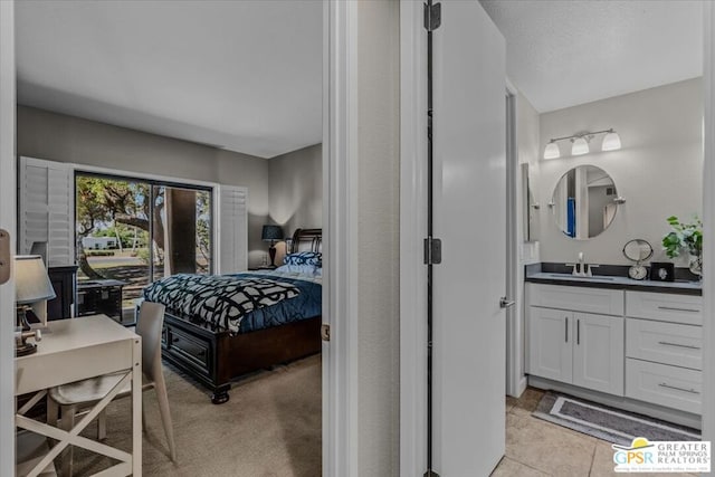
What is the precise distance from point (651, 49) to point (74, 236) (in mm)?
5621

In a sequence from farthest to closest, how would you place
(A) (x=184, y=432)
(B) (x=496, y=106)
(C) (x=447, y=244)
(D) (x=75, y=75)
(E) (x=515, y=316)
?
(D) (x=75, y=75) → (E) (x=515, y=316) → (A) (x=184, y=432) → (B) (x=496, y=106) → (C) (x=447, y=244)

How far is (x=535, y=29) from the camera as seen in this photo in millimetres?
2006

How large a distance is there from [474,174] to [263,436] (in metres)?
1.93

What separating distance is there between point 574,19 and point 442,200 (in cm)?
151

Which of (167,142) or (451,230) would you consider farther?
(167,142)

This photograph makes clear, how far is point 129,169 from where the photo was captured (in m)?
4.57

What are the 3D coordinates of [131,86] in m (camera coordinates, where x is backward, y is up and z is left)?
(-3.38, 1.47, 2.19)

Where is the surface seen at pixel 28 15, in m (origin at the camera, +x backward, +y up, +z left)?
(-2.29, 1.47, 2.16)

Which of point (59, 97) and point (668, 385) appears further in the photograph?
point (59, 97)

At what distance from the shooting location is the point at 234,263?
220 inches

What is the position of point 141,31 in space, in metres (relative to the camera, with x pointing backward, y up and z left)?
(-2.51, 1.49, 1.56)

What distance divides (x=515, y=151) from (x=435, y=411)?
2.00 metres

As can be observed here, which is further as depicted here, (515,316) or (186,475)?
(515,316)

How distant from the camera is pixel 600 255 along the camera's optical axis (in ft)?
9.63

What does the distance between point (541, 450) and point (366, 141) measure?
6.39 feet

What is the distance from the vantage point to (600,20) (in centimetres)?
191

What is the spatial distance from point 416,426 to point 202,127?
4.51 metres

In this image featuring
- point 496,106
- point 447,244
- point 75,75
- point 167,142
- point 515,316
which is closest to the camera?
point 447,244

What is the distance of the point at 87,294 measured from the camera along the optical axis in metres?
4.17

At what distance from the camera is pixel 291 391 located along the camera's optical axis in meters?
2.72

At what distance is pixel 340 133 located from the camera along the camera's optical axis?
1153 millimetres

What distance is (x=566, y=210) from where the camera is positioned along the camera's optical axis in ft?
10.1
